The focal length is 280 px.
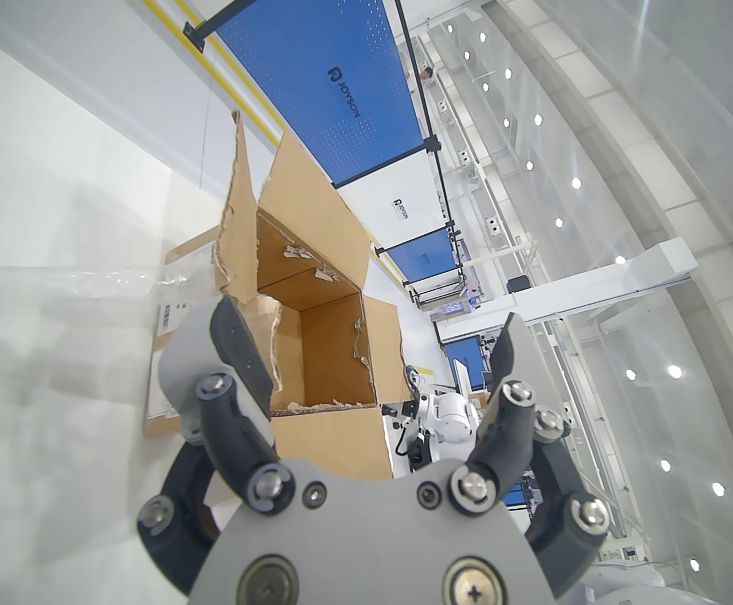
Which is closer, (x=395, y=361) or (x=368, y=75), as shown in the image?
(x=395, y=361)

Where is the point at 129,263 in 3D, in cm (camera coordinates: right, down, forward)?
(-30.0, -4.8, 32.2)

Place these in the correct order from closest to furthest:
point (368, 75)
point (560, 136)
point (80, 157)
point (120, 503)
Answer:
point (120, 503)
point (80, 157)
point (368, 75)
point (560, 136)

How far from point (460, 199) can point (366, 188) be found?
5497mm

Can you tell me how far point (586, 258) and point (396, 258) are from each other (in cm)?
559.1

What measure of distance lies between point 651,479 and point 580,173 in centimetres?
754.4

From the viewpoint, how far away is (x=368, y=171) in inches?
102.33

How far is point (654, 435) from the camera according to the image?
5.74 meters

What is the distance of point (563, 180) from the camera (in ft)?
22.65

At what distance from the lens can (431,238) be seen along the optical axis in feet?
12.48

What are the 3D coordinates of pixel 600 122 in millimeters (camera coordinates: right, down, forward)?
(5172, -4100, 5798)

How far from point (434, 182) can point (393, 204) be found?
0.50 metres

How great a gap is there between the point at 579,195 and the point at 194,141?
8368mm

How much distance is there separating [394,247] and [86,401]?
378.6 centimetres

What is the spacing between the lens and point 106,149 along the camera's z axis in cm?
32.4

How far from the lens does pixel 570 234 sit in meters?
7.01

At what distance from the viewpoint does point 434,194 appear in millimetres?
3007

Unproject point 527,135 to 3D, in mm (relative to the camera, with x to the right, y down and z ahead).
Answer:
(4306, -4687, 7430)

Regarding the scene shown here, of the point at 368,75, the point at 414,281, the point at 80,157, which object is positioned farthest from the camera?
the point at 414,281

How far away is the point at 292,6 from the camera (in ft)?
4.72

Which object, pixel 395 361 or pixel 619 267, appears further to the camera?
pixel 619 267

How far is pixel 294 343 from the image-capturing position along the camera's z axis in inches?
22.81

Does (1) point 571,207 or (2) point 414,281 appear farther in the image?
(1) point 571,207
